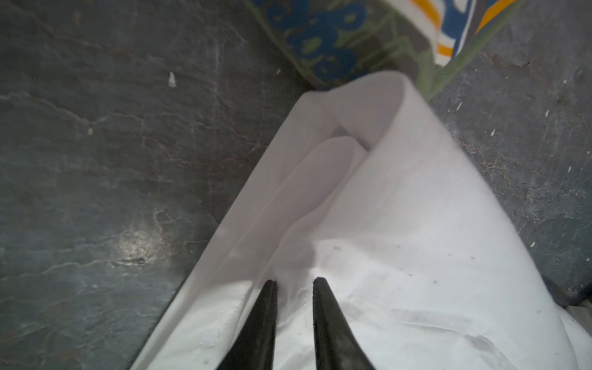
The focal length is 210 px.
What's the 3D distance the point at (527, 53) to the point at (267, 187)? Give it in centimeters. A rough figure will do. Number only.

18

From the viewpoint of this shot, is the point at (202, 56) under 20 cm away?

Yep

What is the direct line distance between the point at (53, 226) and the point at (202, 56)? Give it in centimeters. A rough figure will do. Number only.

8

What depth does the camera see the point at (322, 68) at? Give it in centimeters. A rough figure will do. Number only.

7

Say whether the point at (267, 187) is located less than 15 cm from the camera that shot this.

Yep

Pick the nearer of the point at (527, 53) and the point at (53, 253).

point at (53, 253)

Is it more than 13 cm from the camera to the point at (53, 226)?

Nope

